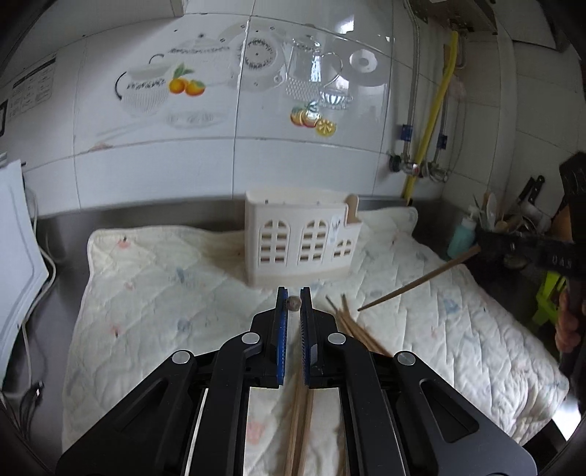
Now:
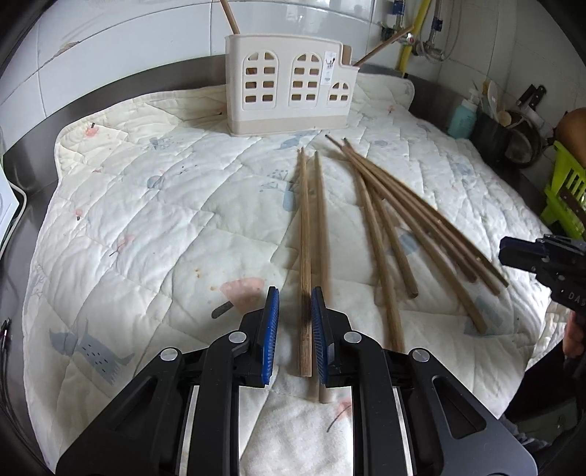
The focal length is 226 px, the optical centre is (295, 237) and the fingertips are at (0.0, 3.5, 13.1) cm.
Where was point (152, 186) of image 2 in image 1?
[182, 329]
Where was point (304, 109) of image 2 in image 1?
[311, 267]
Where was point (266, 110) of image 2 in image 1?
[277, 268]
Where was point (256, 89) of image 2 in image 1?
[270, 252]
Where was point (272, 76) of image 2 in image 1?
[284, 241]
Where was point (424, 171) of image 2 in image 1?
[409, 321]
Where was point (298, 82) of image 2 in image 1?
[306, 246]
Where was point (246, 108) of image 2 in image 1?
[261, 267]
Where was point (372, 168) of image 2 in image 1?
[359, 334]
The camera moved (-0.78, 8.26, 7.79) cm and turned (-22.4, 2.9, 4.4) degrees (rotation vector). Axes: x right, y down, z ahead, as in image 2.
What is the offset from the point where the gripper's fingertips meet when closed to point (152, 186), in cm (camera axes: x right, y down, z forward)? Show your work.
Same point in image 1: (182, 329)
Lens distortion: too large to triangulate
Depth by eye: about 19.5 cm
Right of the camera: about -14.7 cm
Down from the camera: about -5.2 cm
From the fingertips = (right, down, depth) - fingertips = (-14.7, -5.2, 19.5) - (0.0, 3.5, 13.1) = (-14.7, -8.7, 6.4) cm
If I closed now, would that point be between the fingertips? no
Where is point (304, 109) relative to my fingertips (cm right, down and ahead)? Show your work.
Same point in image 1: (311, 267)
Lens distortion: too large to triangulate
Depth by eye: about 28.0 cm
Right of the camera: about 1.4 cm
Down from the camera: about -17.8 cm
From the fingertips = (right, down, depth) - fingertips = (1.4, -17.8, 28.0) - (0.0, 3.5, 13.1) = (1.4, -21.3, 14.9) cm
If I closed now, would that point be between the fingertips? no
